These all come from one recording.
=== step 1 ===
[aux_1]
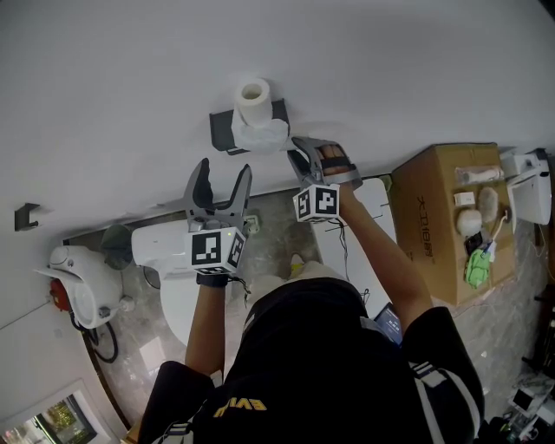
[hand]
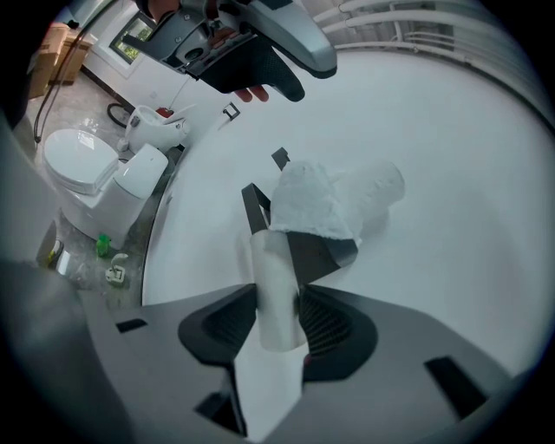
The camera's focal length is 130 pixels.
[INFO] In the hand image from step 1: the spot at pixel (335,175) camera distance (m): 0.21
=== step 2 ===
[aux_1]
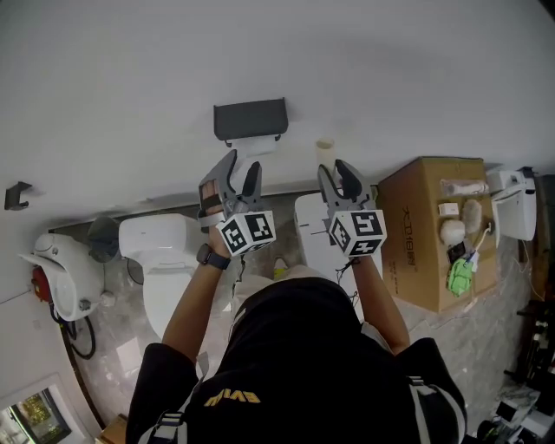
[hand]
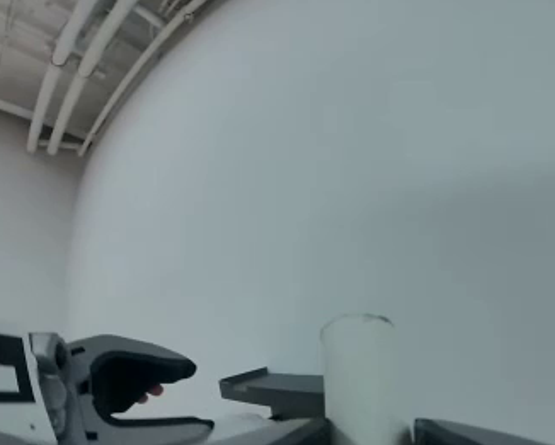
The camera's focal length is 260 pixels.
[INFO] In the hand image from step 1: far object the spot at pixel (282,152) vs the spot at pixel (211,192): spot at pixel (211,192)
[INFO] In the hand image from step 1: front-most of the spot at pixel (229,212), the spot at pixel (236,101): spot at pixel (229,212)
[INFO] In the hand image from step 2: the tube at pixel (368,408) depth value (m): 0.08
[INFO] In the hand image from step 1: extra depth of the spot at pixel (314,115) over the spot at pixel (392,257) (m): 0.19
